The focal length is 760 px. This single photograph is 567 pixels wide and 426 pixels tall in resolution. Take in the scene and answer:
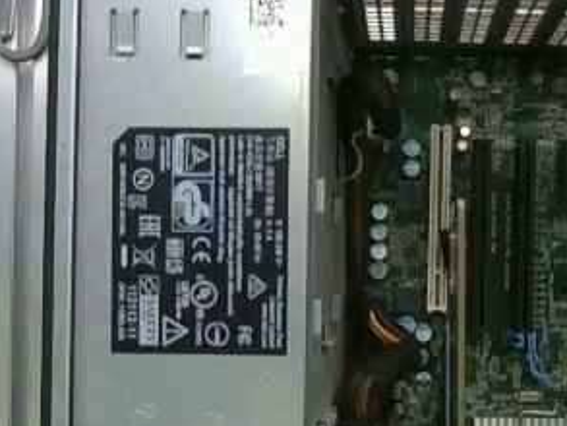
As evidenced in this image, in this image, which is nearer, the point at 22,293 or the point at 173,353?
the point at 173,353

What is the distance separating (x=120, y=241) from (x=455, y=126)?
185mm

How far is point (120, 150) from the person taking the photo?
9.01 inches

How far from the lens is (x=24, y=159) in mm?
410

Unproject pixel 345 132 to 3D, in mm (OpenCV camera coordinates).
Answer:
(26, -33, 317)

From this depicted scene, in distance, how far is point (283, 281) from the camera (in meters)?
0.219

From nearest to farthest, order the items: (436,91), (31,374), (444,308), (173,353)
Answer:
(173,353)
(444,308)
(436,91)
(31,374)

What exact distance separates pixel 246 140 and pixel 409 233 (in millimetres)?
154

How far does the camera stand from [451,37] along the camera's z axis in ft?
1.129

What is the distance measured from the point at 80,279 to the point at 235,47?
0.079 meters

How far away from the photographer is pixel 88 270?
22.8 centimetres

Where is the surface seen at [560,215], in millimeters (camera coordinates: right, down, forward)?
(131, 1, 348)

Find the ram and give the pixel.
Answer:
(459, 361)

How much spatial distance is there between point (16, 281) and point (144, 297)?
204 mm

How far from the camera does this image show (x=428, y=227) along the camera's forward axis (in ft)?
1.163

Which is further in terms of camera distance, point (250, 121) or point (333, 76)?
point (333, 76)

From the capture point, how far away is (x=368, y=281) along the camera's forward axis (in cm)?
35.8

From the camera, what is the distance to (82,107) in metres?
0.231
